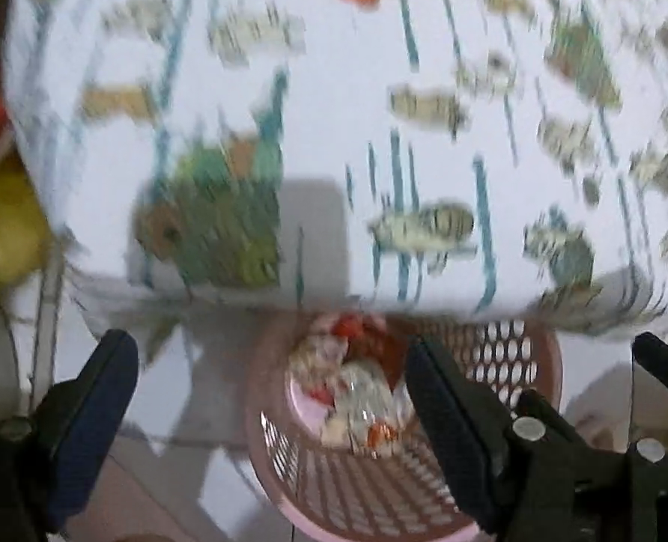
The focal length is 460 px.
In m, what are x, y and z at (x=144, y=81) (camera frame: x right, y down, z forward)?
(-0.093, -0.094, 0.200)

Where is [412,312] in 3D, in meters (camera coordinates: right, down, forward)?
(0.038, 0.020, 0.220)

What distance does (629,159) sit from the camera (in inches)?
9.70

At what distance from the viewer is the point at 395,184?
21.2 cm

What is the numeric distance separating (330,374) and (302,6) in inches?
14.14

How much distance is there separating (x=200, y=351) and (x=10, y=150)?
0.980ft

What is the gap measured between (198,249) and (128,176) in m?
0.05

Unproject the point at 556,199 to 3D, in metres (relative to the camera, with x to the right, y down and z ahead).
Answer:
(0.122, -0.035, 0.228)

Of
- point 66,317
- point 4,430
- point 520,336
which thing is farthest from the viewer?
point 66,317

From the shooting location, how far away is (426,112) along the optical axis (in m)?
0.22

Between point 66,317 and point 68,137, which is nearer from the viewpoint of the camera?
point 68,137

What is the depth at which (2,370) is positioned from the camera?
1.261ft

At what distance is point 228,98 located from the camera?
0.677ft

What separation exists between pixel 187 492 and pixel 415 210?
438 millimetres

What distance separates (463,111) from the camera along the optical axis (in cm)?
22.9

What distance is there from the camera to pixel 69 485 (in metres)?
0.07

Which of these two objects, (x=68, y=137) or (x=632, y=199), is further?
(x=632, y=199)

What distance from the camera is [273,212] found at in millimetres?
200

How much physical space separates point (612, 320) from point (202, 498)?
45.5cm

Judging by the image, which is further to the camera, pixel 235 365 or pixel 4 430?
pixel 235 365

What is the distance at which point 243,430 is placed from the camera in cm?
49.8

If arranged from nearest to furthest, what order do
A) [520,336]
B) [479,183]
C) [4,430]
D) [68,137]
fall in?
[4,430] → [68,137] → [479,183] → [520,336]

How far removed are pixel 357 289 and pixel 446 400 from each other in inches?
4.35
